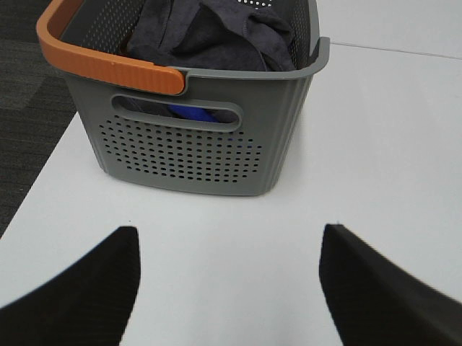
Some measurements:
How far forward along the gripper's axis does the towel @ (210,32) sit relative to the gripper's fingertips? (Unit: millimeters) 400 mm
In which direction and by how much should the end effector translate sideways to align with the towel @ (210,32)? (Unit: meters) left: 0.020 m
